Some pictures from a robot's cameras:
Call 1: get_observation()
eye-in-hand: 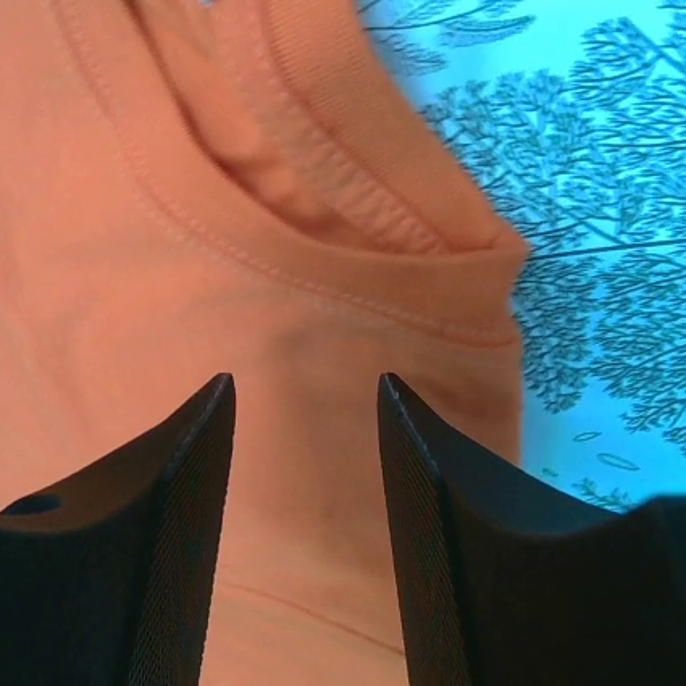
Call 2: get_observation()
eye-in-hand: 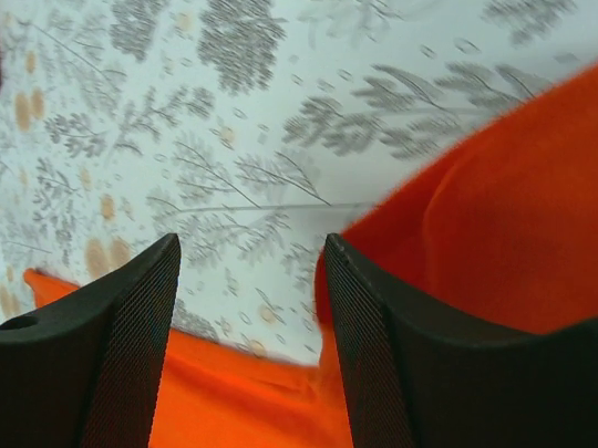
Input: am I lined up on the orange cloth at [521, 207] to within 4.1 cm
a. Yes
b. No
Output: b
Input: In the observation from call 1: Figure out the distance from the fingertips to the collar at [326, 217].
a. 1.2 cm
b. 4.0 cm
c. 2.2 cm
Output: b
